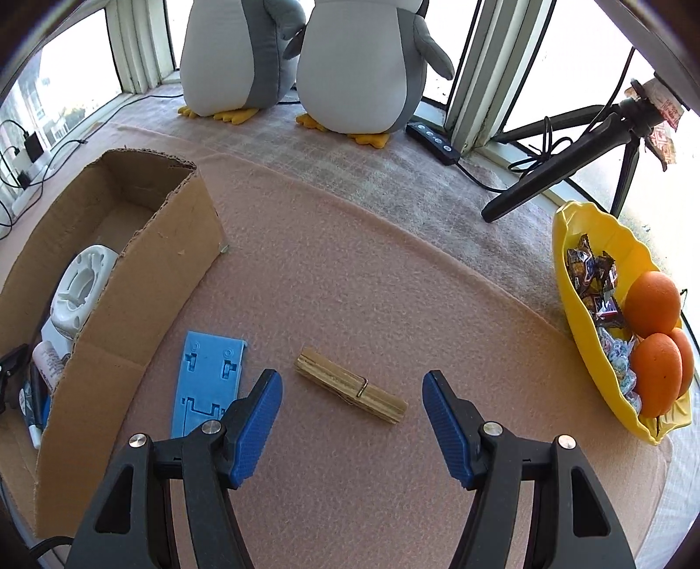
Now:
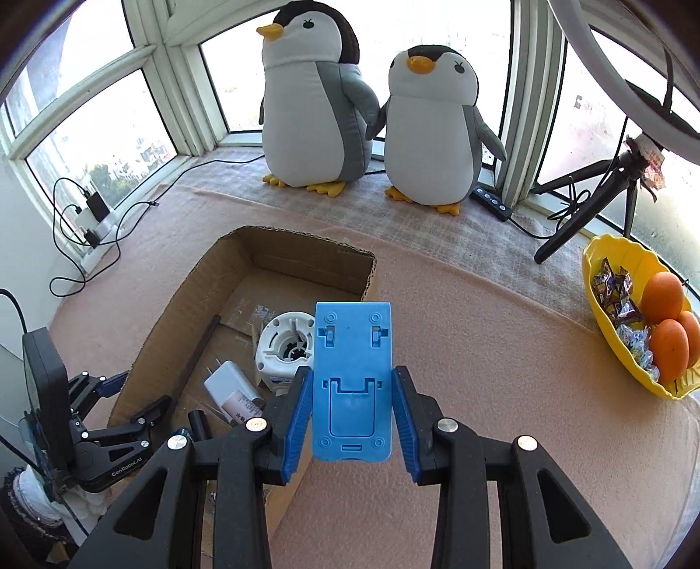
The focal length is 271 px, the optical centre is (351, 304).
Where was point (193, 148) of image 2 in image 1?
[137, 85]
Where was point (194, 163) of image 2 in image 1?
[134, 100]
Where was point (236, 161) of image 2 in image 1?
[168, 95]
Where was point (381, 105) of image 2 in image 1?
[306, 21]
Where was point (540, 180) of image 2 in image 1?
[507, 128]
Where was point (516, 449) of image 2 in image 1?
on the gripper
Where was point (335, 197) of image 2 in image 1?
[238, 125]
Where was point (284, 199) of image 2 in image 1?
[188, 129]
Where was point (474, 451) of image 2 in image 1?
on the gripper
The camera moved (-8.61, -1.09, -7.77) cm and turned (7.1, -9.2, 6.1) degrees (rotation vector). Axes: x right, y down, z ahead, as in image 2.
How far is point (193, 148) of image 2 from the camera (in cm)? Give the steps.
Same point in image 1: (137, 85)
Lens distortion: too large to triangulate
Depth ~ 54.3 cm
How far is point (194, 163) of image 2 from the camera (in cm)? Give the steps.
Same point in image 1: (134, 100)
Lens distortion: too large to triangulate
Depth ~ 54.2 cm
